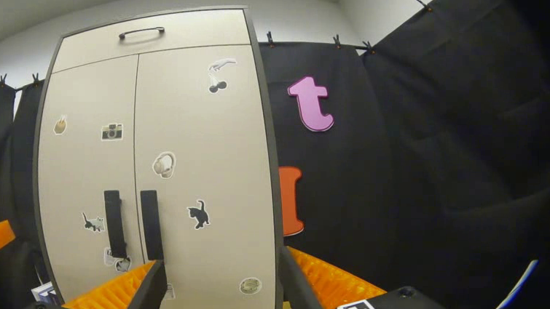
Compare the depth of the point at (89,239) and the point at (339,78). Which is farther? The point at (339,78) is further.
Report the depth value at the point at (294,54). Roughly 102.4 centimeters.
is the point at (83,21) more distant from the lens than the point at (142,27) Yes.
